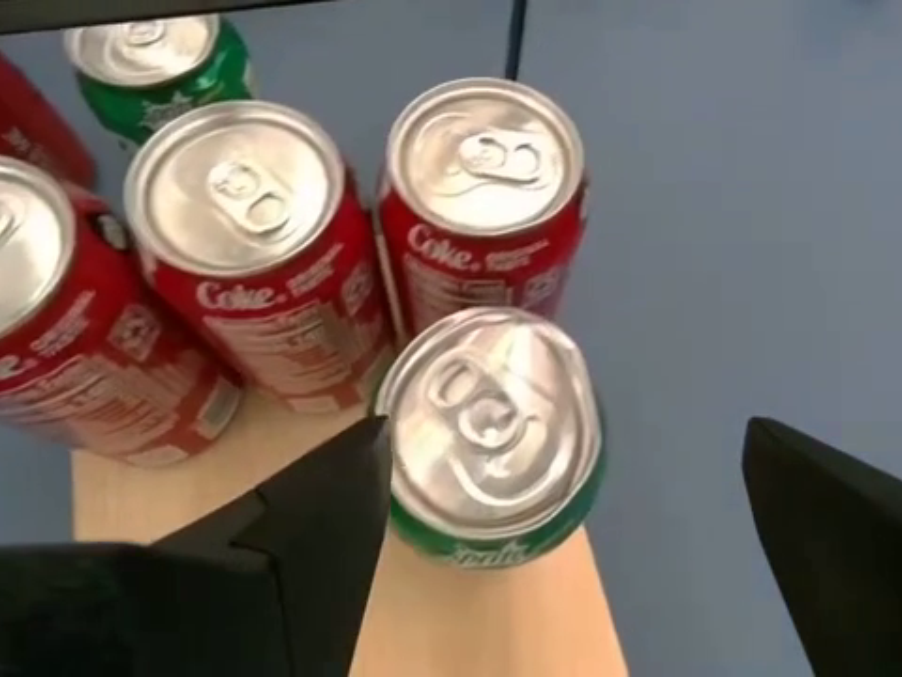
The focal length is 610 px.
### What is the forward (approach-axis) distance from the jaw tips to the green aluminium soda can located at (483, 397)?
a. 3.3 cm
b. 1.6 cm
a. 3.3 cm

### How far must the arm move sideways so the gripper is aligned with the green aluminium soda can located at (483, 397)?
Left by 1.9 cm.

